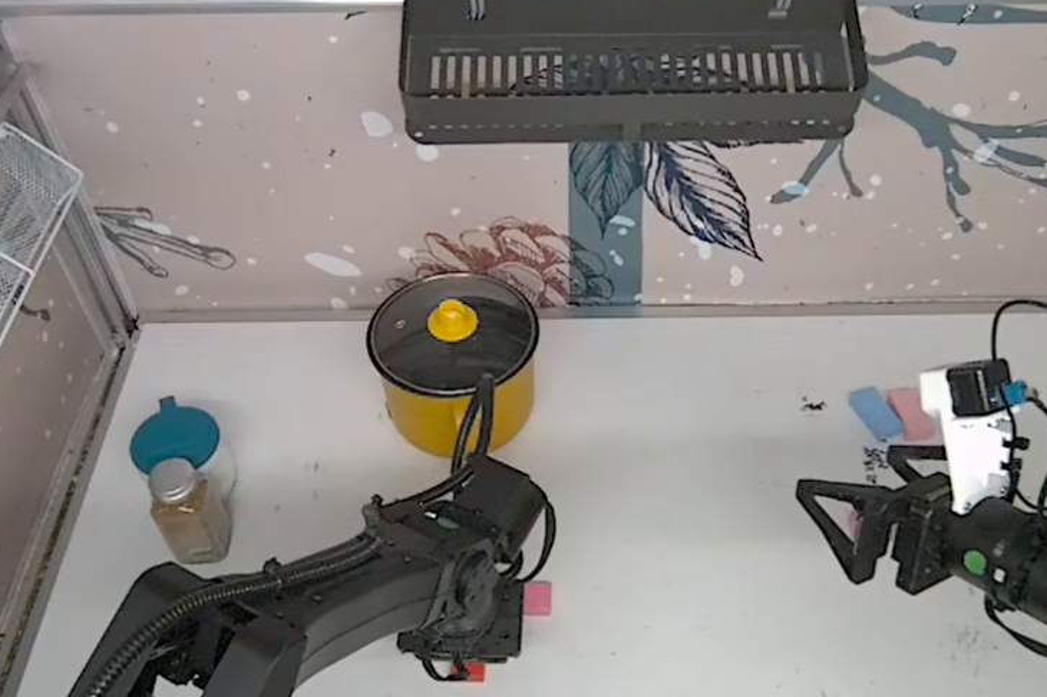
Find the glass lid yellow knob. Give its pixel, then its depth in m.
(438, 334), 1.035 m
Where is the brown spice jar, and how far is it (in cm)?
(191, 502), 96.4 cm
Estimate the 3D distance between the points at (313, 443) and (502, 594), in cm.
33.4
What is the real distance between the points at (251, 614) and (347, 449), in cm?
58.7
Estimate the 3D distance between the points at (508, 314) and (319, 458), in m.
0.25
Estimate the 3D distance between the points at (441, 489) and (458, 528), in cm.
7.4
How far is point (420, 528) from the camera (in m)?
0.70
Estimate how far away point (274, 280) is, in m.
1.25
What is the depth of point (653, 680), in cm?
94.1
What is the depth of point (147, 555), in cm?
100.6
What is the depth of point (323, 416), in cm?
113.7
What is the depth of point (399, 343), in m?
1.08
